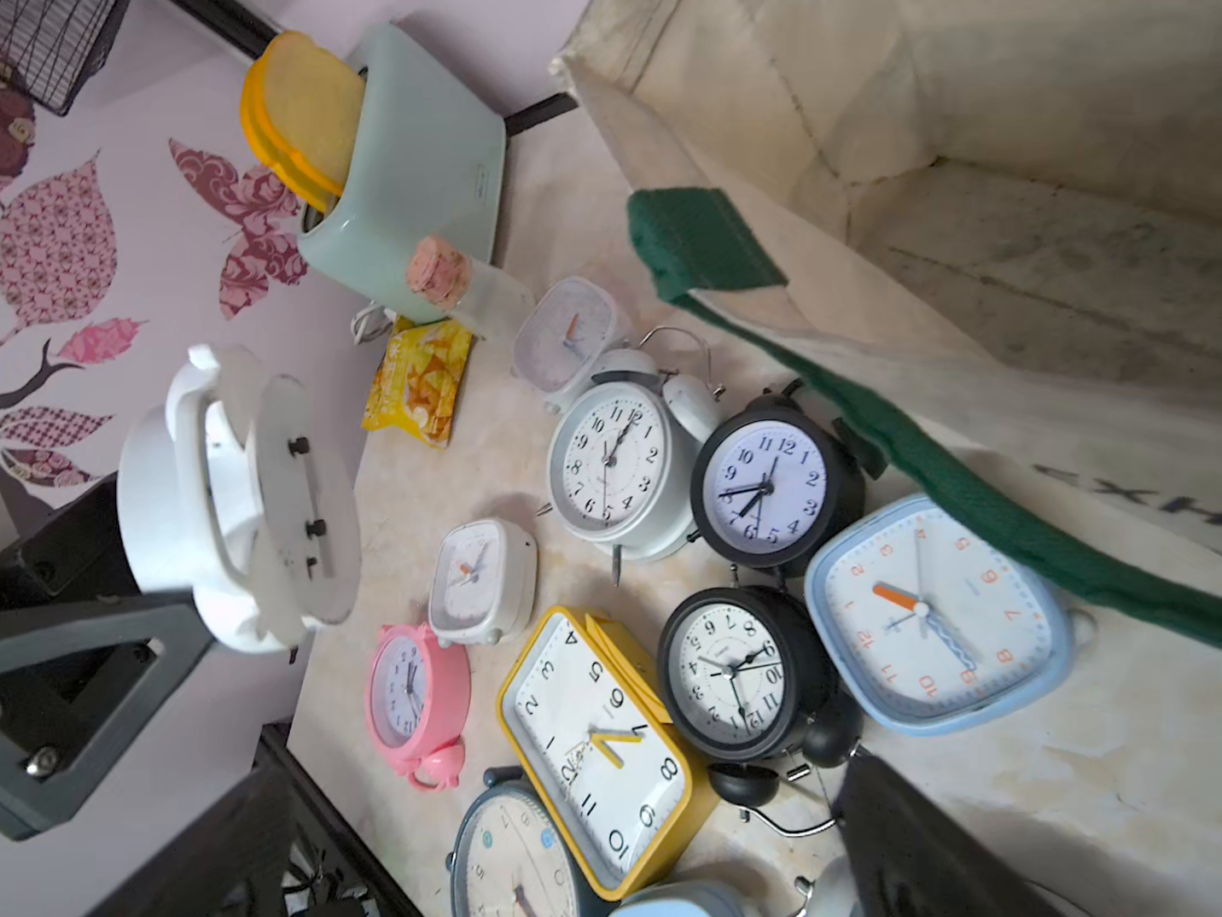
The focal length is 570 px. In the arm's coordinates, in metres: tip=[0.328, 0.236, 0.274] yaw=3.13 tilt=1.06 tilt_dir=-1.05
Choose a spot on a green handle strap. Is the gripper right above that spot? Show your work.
Green handle strap: pixel (698, 248)
Going straight down, the gripper lands at: (933, 750)
Error right in the image ≈ 0.013 m (measured parallel to the ground, though from here the point appears left of the landing spot)
Error up in the image ≈ 0.126 m
Image right, in the arm's axes = (cos(yaw), sin(yaw)) = (cos(3.13), sin(3.13)) = (-1.000, 0.012)
Image up, in the arm's axes = (-sin(yaw), cos(yaw)) = (-0.012, -1.000)
Move = error right × image right + error up × image up = 0.013 × (-1.000, 0.012) + 0.126 × (-0.012, -1.000) = (-0.015, -0.126) m
Target = tip + move = (0.328, 0.236) + (-0.015, -0.126) = (0.313, 0.110) m
Distance to move = √((-0.015)² + (-0.126)²) = 0.127 m
Lined up (within 0.02 m)? 0.127 ≥ 0.02, so no
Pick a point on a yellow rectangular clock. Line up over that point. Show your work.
Yellow rectangular clock: pixel (613, 768)
Going straight down, the gripper lands at: (933, 750)
Error right in the image ≈ -0.171 m
Error up in the image ≈ -0.015 m
Image right, in the arm's axes = (cos(yaw), sin(yaw)) = (cos(3.13), sin(3.13)) = (-1.000, 0.012)
Image up, in the arm's axes = (-sin(yaw), cos(yaw)) = (-0.012, -1.000)
Move = error right × image right + error up × image up = -0.171 × (-1.000, 0.012) + (-0.015) × (-0.012, -1.000) = (0.171, 0.013) m
Target = tip + move = (0.328, 0.236) + (0.171, 0.013) = (0.499, 0.249) m
Distance to move = √(0.171² + 0.013²) = 0.171 m
Lined up before the move (within 0.02 m)? 0.171 ≥ 0.02, so no
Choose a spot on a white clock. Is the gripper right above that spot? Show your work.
White clock: pixel (481, 598)
Going straight down, the gripper lands at: (933, 750)
Error right in the image ≈ -0.293 m
Error up in the image ≈ 0.096 m
Image right, in the arm's axes = (cos(yaw), sin(yaw)) = (cos(3.13), sin(3.13)) = (-1.000, 0.012)
Image up, in the arm's axes = (-sin(yaw), cos(yaw)) = (-0.012, -1.000)
Move = error right × image right + error up × image up = -0.293 × (-1.000, 0.012) + 0.096 × (-0.012, -1.000) = (0.292, -0.100) m
Target = tip + move = (0.328, 0.236) + (0.292, -0.100) = (0.620, 0.136) m
Distance to move = √(0.292² + (-0.100)²) = 0.309 m
Lined up (within 0.02 m)? 0.309 ≥ 0.02, so no
